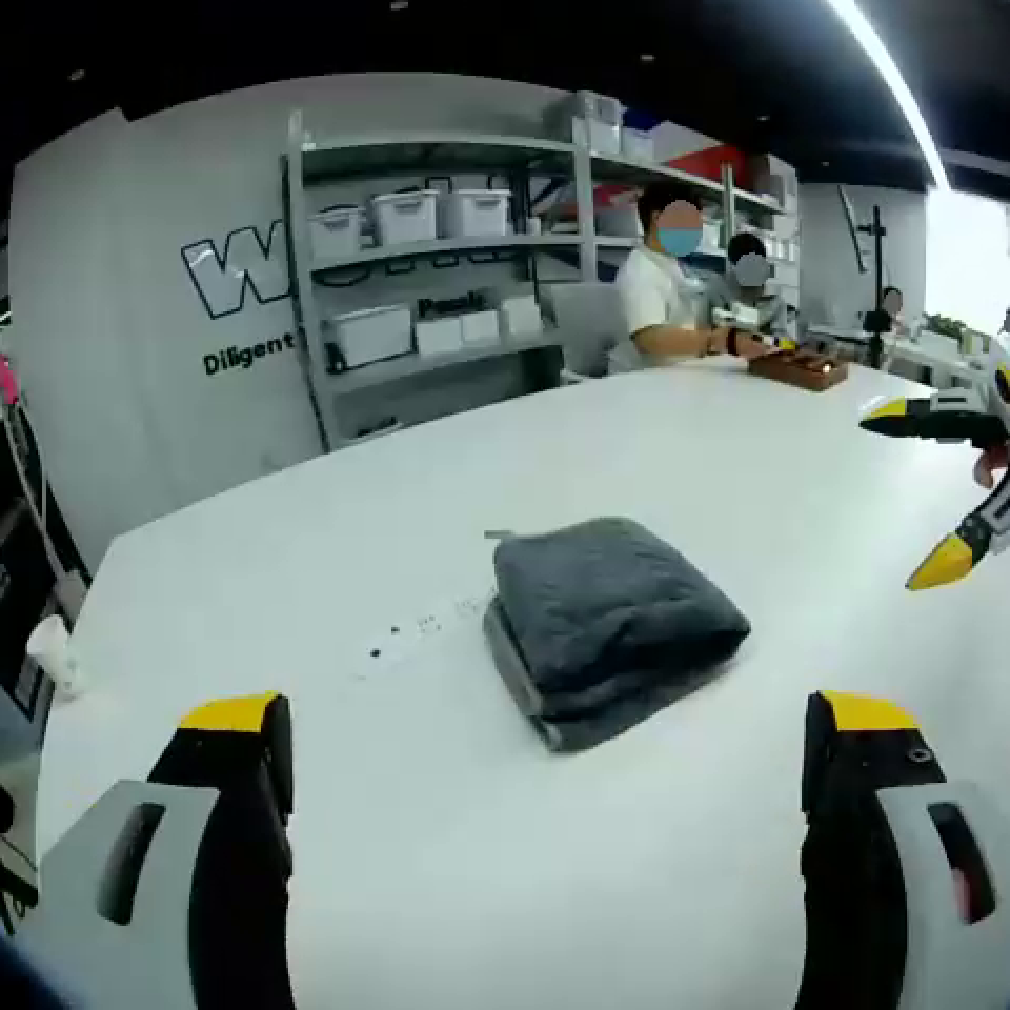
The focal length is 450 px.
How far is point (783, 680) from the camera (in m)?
0.315
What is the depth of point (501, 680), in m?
0.348
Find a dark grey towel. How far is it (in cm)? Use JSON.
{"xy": [609, 615], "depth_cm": 31.3}
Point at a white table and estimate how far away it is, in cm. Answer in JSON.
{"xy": [346, 548], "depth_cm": 53.9}
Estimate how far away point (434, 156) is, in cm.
179.2
